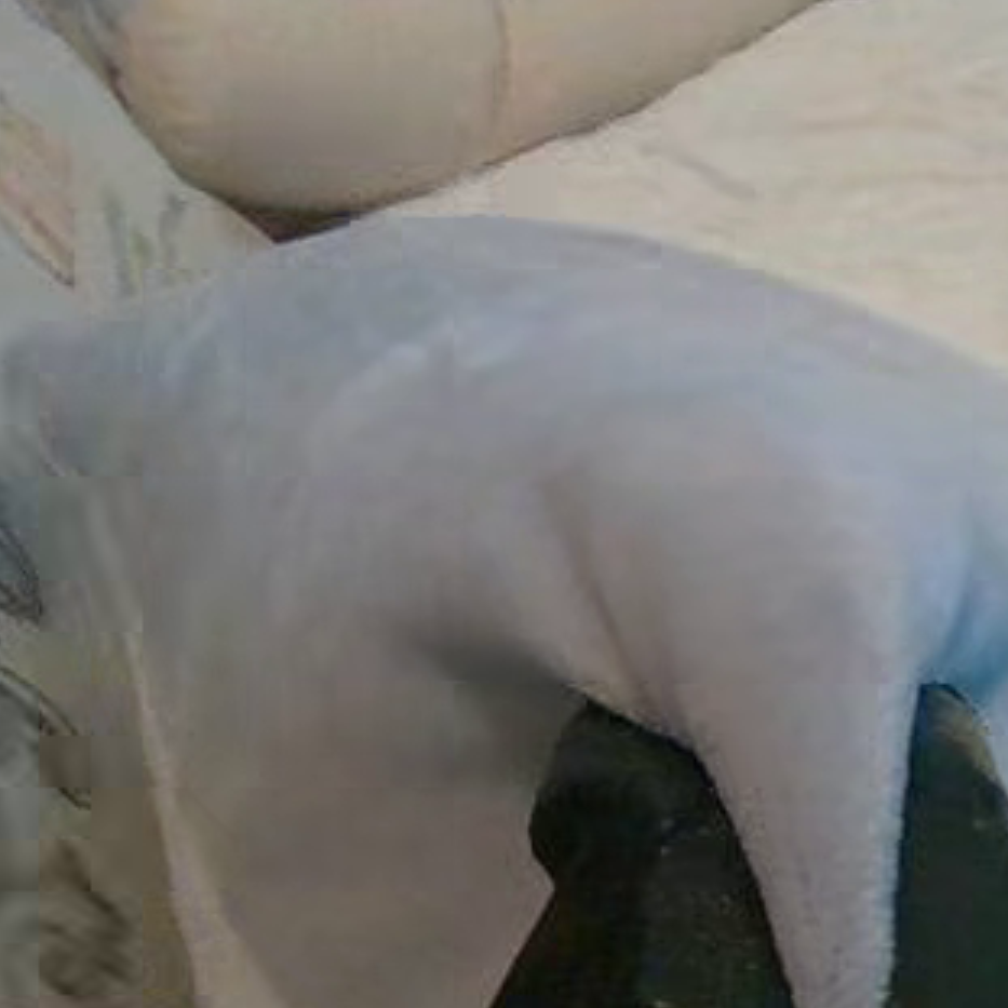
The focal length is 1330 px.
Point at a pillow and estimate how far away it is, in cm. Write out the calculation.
Pixel: (290, 89)
Edges: (121, 76), (704, 67)
Span in the image = sqrt((704 - 121)^2 + (76 - 67)^2) = 583 px
True span ≈ 40.9 cm
Depth = focal length * true span / span in the image = 1330 * 40.9 / 583 = 93.3 cm
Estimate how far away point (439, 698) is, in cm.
11.9
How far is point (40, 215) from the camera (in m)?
0.457
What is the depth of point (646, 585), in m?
0.083
